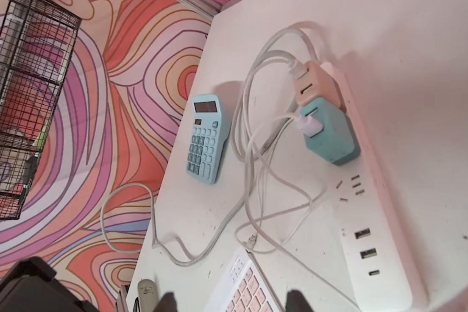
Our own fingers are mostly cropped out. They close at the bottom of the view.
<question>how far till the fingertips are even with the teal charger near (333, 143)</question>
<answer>about 0.145 meters</answer>
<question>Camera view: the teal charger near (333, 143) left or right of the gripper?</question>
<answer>right</answer>
